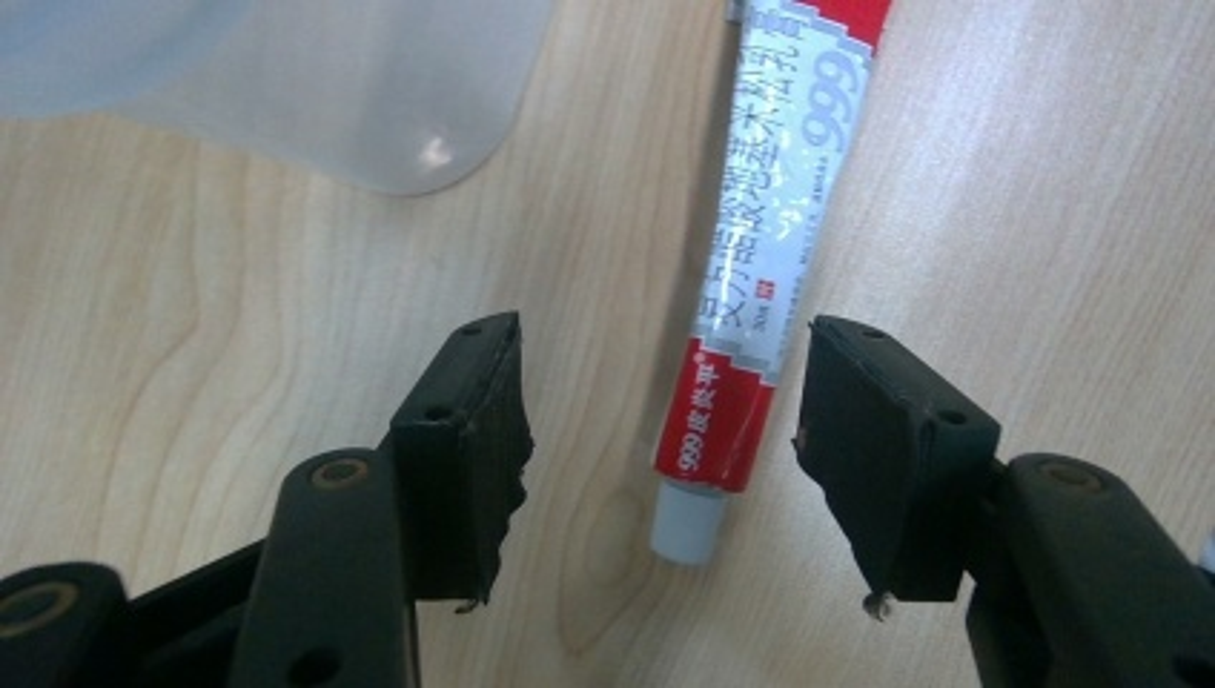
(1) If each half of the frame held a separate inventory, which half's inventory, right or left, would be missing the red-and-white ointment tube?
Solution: left
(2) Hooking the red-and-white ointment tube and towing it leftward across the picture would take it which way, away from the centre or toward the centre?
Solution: toward the centre
